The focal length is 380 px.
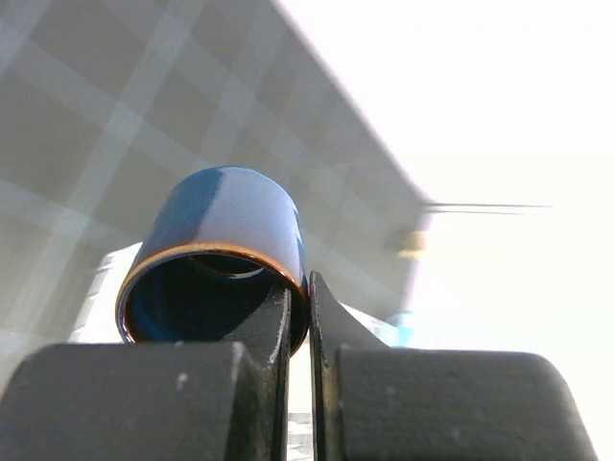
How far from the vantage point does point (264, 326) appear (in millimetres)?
90

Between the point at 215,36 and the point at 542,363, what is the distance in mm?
510

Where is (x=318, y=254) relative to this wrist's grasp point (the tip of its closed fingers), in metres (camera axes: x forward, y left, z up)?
(0.490, -0.020, -0.020)

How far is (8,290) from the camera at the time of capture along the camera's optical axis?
0.30 metres

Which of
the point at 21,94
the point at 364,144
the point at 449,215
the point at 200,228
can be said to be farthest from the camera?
the point at 449,215

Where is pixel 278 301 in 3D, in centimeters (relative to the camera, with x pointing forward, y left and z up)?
(10.9, 0.8, -2.0)

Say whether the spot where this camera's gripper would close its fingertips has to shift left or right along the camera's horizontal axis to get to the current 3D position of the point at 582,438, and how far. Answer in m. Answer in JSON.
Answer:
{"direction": "right", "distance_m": 0.025}

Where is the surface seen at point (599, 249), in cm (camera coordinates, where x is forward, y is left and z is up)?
(80.4, -62.9, -3.6)

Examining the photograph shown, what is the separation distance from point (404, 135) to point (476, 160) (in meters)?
0.17

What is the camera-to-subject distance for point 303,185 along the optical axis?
1.975 ft

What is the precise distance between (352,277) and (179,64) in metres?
0.47

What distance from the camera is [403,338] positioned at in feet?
2.55

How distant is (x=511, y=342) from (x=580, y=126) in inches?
18.31

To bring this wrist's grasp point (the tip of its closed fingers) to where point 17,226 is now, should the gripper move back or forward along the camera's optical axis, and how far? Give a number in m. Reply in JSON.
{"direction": "forward", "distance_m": 0.159}

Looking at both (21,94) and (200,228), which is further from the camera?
(21,94)

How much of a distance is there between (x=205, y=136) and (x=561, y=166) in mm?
707

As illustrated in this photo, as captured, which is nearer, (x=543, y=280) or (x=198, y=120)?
(x=198, y=120)

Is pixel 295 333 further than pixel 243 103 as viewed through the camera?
No

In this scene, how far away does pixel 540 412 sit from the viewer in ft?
0.10

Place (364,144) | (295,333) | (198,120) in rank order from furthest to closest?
(364,144) > (198,120) > (295,333)

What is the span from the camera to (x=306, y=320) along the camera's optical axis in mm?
95

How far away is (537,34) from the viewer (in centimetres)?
50.3

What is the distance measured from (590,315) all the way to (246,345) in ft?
3.03

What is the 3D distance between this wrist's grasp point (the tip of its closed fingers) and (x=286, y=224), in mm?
22

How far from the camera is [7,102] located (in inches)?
11.82

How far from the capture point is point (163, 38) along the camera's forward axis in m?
0.40

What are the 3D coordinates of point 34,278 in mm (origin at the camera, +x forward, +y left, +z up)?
(319, 235, -39)
